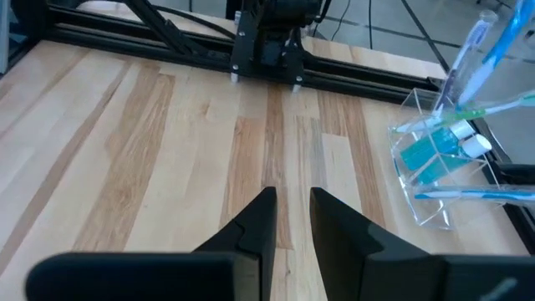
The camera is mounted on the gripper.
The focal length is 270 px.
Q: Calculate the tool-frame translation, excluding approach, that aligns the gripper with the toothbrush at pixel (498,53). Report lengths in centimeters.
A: The sideways and vertical offset from the gripper's axis to the toothbrush at pixel (498,53) is 22.3 cm right and 5.3 cm up.
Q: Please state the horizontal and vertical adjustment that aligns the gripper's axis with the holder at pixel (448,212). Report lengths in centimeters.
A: The alignment correction needed for the holder at pixel (448,212) in gripper coordinates is 23.6 cm right and 15.2 cm down.
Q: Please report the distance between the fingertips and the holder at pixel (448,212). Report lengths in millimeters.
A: The fingertips are 356 mm from the holder at pixel (448,212).
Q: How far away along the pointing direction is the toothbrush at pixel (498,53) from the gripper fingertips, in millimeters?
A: The toothbrush at pixel (498,53): 195 mm.
